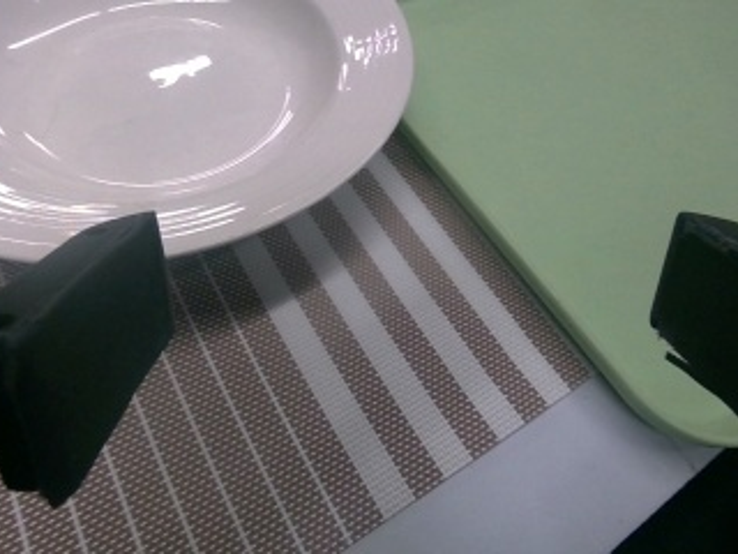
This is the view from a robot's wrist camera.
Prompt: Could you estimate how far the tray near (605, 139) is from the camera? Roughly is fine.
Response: 10in.

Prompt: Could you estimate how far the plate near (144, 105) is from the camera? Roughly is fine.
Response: 9in.

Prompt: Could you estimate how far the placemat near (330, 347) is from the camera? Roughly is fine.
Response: 7in.

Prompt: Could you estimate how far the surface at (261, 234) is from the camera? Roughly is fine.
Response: 8in.

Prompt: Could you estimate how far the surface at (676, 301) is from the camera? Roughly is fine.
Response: 3in.

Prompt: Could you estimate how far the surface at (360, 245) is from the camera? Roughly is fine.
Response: 8in.

